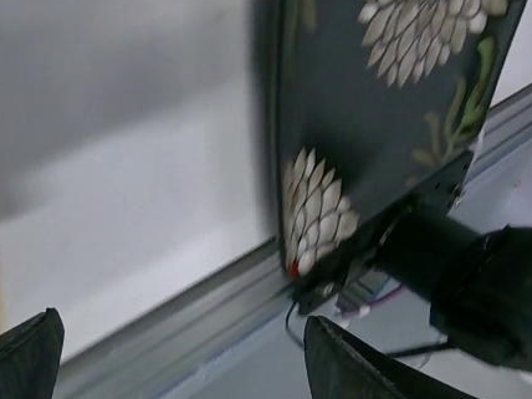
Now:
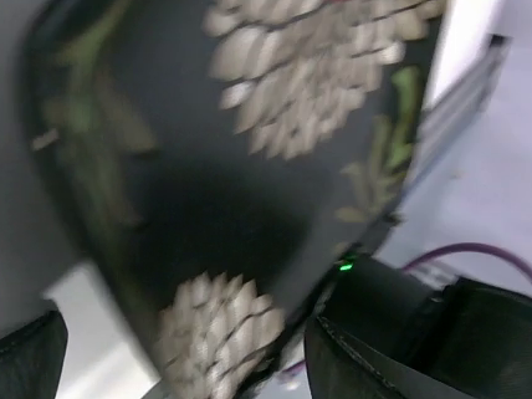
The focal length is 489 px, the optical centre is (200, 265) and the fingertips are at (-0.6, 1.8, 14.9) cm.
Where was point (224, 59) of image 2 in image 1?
out of view
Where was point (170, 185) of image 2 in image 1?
[316, 63]
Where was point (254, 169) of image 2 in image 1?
[362, 82]
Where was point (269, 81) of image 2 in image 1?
[390, 11]
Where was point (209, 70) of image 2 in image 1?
out of view
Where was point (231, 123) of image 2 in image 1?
[362, 36]
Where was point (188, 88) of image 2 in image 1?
out of view
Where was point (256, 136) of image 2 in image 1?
[373, 53]
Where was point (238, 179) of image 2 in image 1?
[348, 84]
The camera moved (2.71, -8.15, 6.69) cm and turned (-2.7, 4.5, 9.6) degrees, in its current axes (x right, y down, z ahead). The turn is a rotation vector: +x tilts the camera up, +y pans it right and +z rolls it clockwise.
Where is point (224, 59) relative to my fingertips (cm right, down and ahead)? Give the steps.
Match in image 1: out of view, so can't triangulate
Depth ≈ 13.8 cm
Right of the camera = (x − centre x) × depth / focal length = (224 − 200) × 13.8 / 489 = 0.7 cm
Down from the camera = (y − centre y) × depth / focal length = (59 − 265) × 13.8 / 489 = -5.8 cm
Offset = (right, down, depth) − fingertips = (0.7, -5.8, 13.8) − (-0.6, 1.8, 14.9) = (1.3, -7.6, -1.1) cm
Between the fingers? no
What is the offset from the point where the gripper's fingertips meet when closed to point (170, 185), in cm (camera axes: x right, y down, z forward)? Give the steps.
Match in image 1: (316, 63)
Lens distortion: small
With the camera's turn undone = (316, 63) rotated by (2.7, -4.5, -9.6) degrees = (241, 25)
Parallax in y = 25 − 185 = -160 px
Pixels from centre = 25 − 265 = -240 px
Depth = (focal length × move down − pixels from centre × move ahead) / parallax = (489 × (-8.15) − (-240) × 6.69) / (-160) = (-3985.35 − (-1605.6)) / (-160) = -2379.75 / (-160) = 14.9 cm
Right of the camera = (x − centre x) × depth / focal length = (170 − 200) × 14.9 / 489 = -0.9 cm
Down from the camera = (y − centre y) × depth / focal length = (185 − 265) × 14.9 / 489 = -2.4 cm
Offset = (right, down, depth) − fingertips = (-0.9, -2.4, 14.9) − (-0.6, 1.8, 14.9) = (-0.3, -4.2, 0.0) cm
Between the fingers? no
